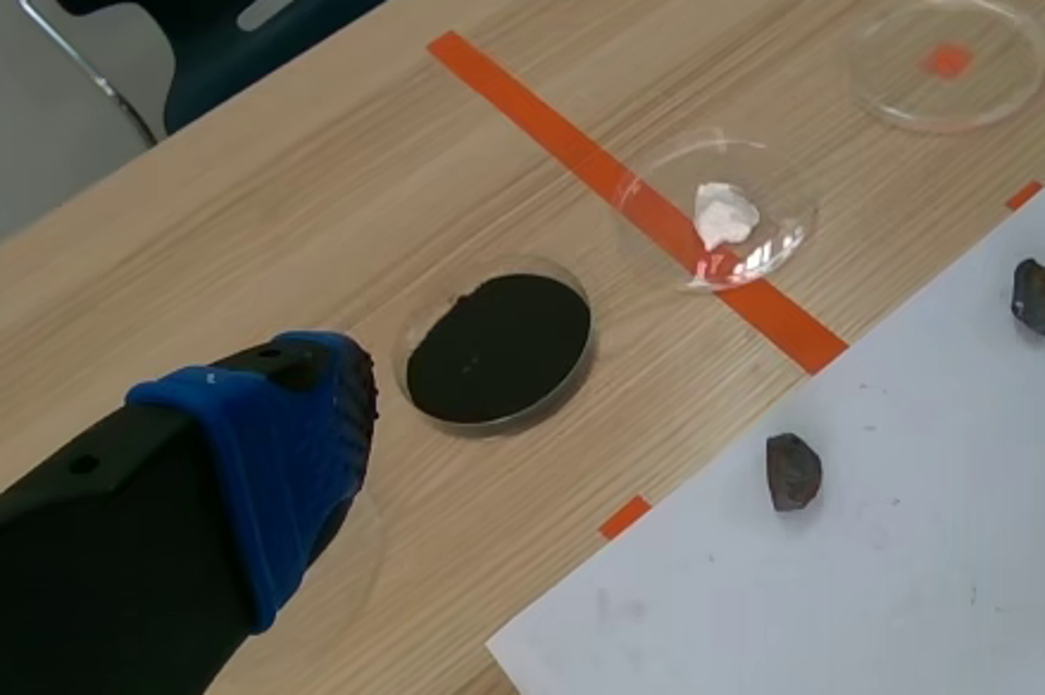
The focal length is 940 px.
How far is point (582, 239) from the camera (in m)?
0.439
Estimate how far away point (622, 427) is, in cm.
37.6
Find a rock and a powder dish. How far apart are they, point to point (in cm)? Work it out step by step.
Rock: pixel (793, 470), depth ≈ 33.1 cm
Powder dish: pixel (496, 348), depth ≈ 40.8 cm
Difference in the image plane ≈ 12.5 cm
Depth difference = 40.8 - 33.1 = 7.7 cm
Total distance = sqrt(difference in the image plane^2 + depth difference^2) = sqrt(12.5^2 + 7.7^2) = 14.7 cm
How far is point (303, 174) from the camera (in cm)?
50.8
